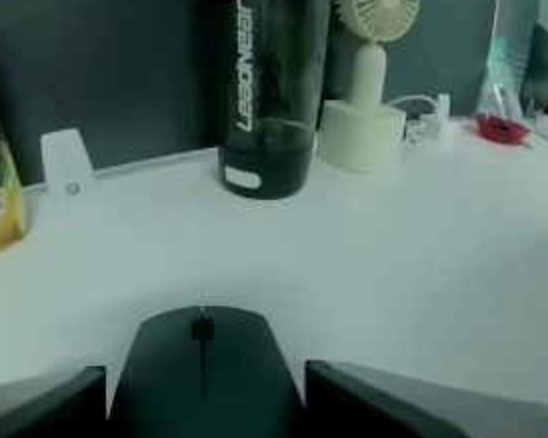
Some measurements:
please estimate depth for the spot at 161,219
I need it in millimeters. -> I'd say 203 millimeters.
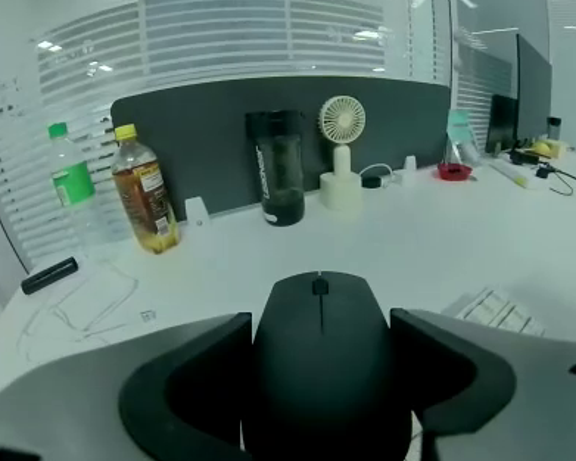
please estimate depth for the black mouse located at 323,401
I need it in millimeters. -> I'd say 68 millimeters.
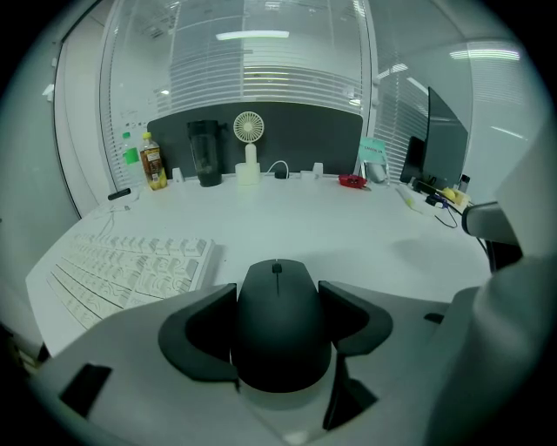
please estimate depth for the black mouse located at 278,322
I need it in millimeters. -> I'd say 69 millimeters.
